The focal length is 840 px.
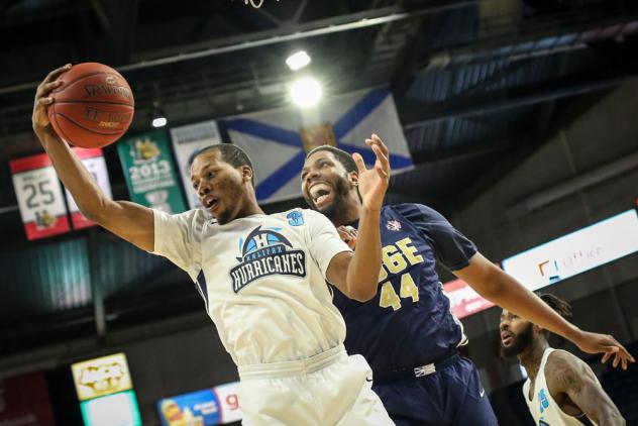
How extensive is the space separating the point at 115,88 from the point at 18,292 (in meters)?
15.9

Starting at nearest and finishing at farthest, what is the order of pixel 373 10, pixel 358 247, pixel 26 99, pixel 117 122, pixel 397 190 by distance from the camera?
pixel 358 247
pixel 117 122
pixel 373 10
pixel 26 99
pixel 397 190

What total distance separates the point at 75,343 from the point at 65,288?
1.71m

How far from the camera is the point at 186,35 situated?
14.4 m

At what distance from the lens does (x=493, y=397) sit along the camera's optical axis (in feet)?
55.3

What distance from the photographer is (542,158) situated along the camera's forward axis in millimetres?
17047

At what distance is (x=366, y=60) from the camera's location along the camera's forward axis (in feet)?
43.8

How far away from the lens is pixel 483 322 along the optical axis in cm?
1833

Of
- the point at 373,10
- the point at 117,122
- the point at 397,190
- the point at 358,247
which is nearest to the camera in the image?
the point at 358,247

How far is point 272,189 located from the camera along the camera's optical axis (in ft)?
38.9

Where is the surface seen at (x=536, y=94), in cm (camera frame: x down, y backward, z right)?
(-209, -1482, 383)

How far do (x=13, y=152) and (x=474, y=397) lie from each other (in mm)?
10156

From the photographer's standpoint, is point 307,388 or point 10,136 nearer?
point 307,388

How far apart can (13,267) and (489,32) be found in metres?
10.7

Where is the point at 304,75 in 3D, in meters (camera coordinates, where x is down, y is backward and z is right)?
(-2.09, -12.79, -0.22)

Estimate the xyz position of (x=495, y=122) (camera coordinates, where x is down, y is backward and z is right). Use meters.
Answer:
(-1.87, -17.44, 3.65)

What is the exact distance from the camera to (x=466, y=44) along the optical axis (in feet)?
42.1

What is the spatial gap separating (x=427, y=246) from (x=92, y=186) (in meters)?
1.81

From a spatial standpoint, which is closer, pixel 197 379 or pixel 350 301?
pixel 350 301

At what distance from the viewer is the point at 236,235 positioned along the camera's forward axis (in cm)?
329

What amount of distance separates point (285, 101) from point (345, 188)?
8533 mm

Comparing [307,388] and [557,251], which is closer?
[307,388]

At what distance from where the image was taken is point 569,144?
640 inches
